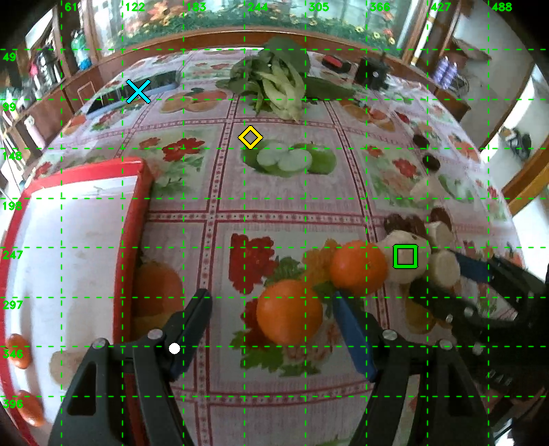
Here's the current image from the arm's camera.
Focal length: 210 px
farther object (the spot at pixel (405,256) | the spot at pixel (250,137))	the spot at pixel (250,137)
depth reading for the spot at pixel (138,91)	0.219 m
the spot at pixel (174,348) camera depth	0.066 m
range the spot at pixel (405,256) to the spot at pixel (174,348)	0.132 m
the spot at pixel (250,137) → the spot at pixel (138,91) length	0.230 m
